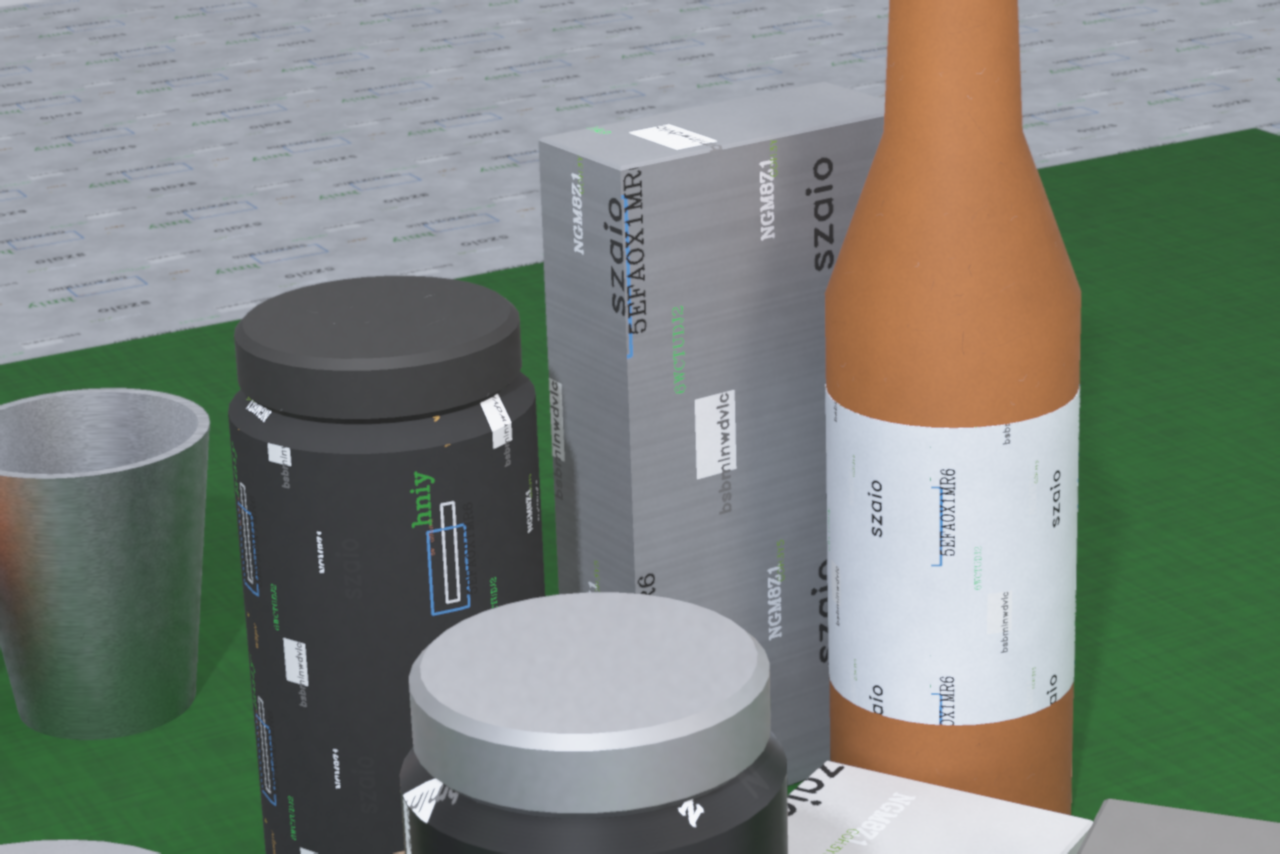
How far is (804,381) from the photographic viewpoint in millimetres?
735

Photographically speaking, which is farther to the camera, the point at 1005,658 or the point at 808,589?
the point at 808,589

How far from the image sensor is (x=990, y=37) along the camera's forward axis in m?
0.669

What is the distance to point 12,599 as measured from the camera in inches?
31.28

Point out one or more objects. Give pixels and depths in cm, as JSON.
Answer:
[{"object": "jar", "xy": [371, 528], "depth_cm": 64.9}]

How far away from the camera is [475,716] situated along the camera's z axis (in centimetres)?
48.2

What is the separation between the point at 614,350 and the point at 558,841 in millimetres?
243

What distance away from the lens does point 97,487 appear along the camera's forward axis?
30.48 inches

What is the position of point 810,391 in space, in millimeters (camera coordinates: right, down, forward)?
(42, -9, 737)

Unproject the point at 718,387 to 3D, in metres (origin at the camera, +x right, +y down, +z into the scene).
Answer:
(0.019, -0.010, 0.720)

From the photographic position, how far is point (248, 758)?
2.608 feet

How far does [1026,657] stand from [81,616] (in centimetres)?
25.3

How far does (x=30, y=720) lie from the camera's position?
81.5 centimetres

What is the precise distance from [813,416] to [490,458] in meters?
0.113

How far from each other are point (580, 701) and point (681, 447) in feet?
0.779

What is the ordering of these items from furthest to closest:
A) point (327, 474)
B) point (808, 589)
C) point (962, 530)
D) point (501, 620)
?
point (808, 589)
point (962, 530)
point (327, 474)
point (501, 620)

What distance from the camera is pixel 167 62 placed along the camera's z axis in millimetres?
4749

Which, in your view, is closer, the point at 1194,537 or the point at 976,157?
the point at 976,157
